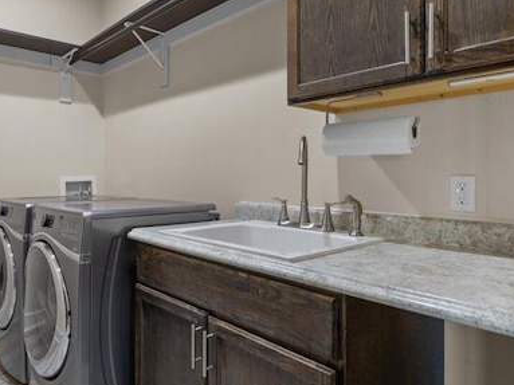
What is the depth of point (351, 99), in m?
1.313
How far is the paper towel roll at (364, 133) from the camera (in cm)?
134.5
